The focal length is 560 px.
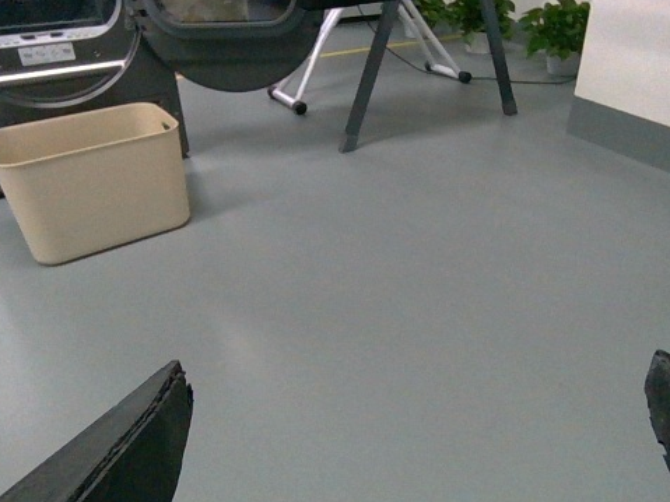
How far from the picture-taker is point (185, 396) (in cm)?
10.2

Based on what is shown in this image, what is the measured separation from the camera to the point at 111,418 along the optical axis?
0.08m

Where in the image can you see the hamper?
(88, 178)

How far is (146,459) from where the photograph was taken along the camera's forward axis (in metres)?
0.08

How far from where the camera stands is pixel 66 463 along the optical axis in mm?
75

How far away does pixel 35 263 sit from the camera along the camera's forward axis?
3.823 feet
